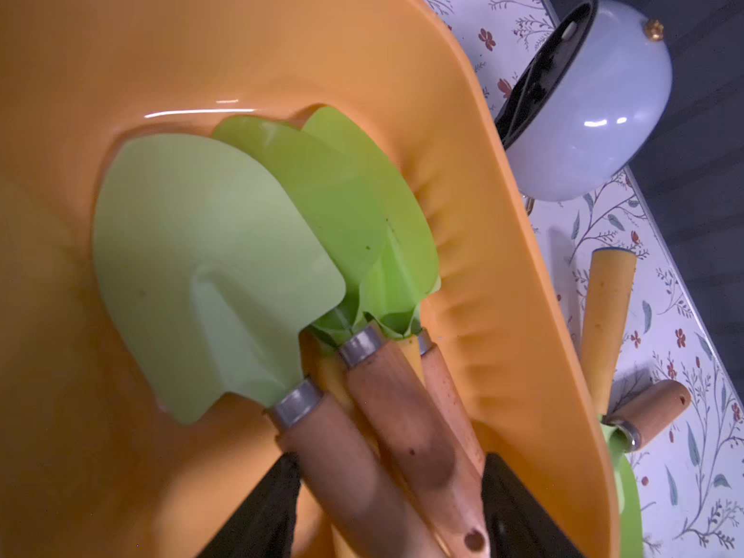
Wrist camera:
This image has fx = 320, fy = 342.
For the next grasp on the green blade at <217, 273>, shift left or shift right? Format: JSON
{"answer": "left"}
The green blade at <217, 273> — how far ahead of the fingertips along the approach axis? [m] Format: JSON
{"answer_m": 0.034}
